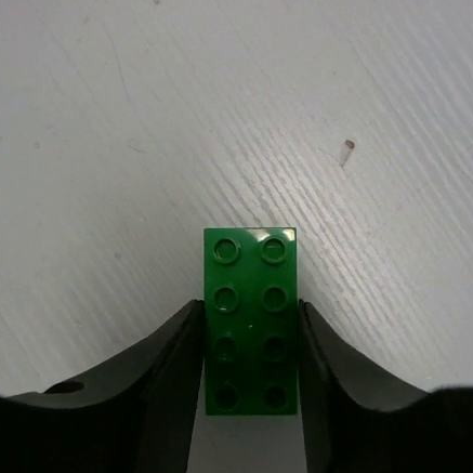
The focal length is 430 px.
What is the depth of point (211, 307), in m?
0.139
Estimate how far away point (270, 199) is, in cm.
15.0
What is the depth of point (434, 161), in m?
0.150
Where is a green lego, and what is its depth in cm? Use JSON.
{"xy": [251, 289], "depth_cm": 14.0}
